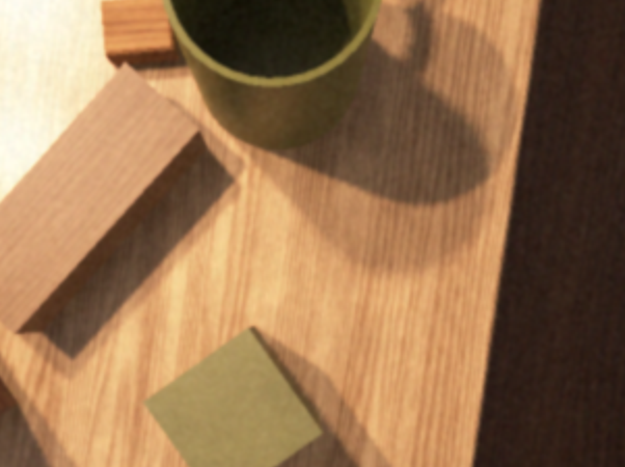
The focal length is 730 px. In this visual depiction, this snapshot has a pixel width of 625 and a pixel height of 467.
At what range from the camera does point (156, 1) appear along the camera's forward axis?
0.39m

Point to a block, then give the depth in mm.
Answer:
(77, 204), 356 mm

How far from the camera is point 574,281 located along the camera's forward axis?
1.18 meters

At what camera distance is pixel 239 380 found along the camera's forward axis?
1.077ft

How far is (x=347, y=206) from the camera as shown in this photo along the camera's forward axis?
39.9 centimetres

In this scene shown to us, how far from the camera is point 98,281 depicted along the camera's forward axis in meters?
0.39

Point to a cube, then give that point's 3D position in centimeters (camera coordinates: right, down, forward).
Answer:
(235, 416), at (-3.5, 8.4, 32.6)

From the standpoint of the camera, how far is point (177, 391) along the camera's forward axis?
0.33 m
